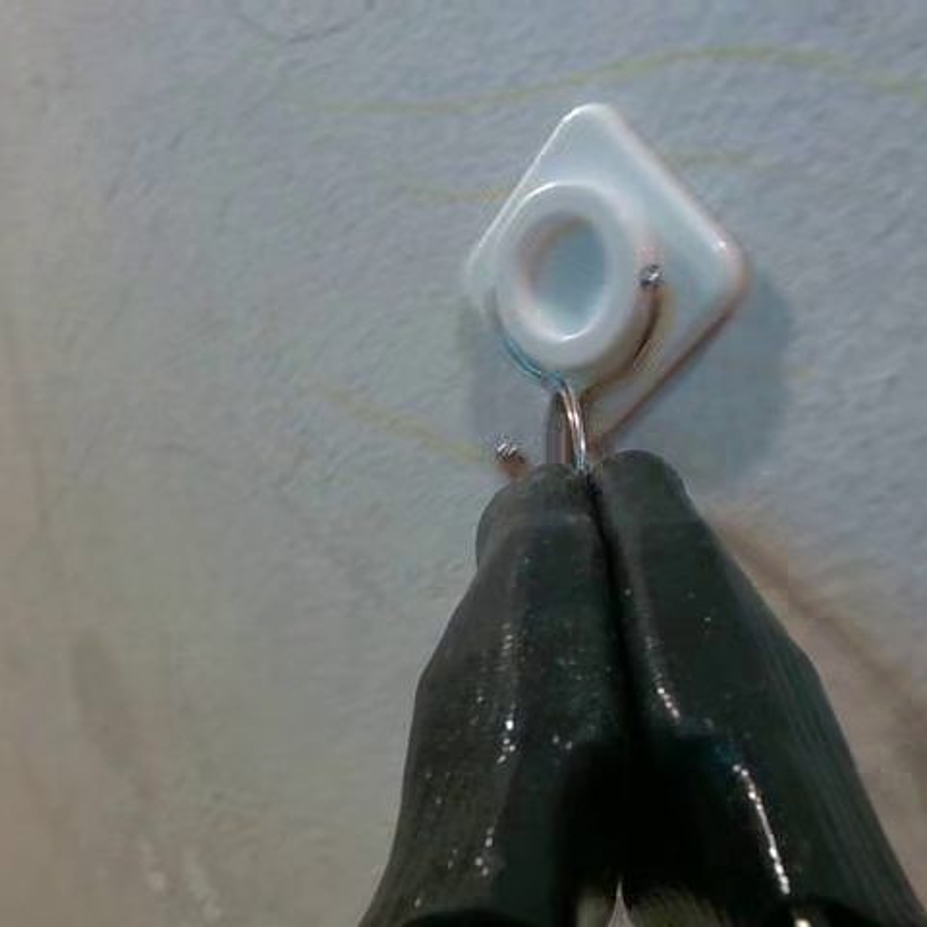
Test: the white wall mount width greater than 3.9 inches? No.
